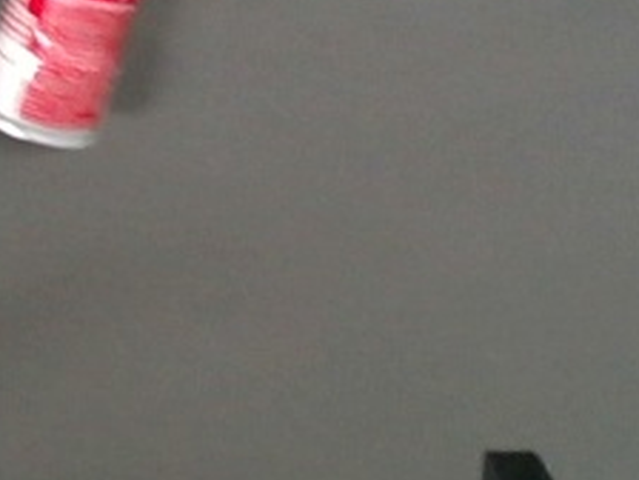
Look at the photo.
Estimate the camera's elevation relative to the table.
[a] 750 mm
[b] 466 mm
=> b
